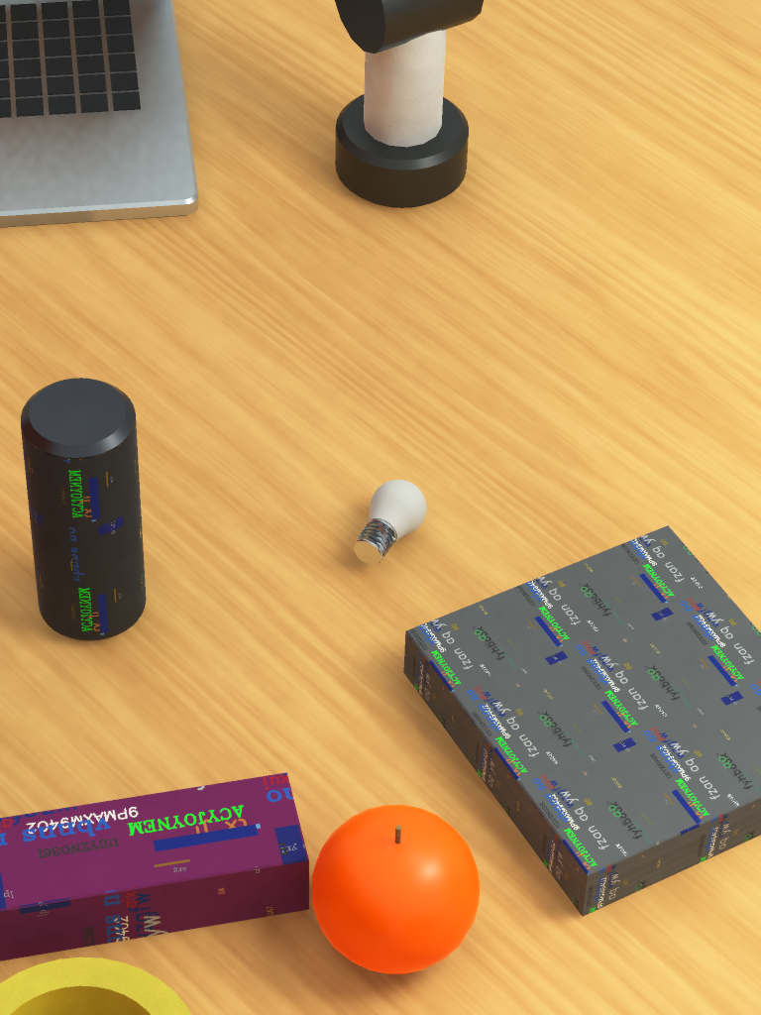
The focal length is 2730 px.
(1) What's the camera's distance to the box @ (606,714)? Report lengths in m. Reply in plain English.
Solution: 1.27 m, roughly.
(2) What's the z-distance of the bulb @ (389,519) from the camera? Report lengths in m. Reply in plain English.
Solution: The camera is 1.37 m from the bulb @ (389,519).
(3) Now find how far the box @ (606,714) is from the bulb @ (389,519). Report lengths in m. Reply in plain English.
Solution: Around 0.17 m, point to point.
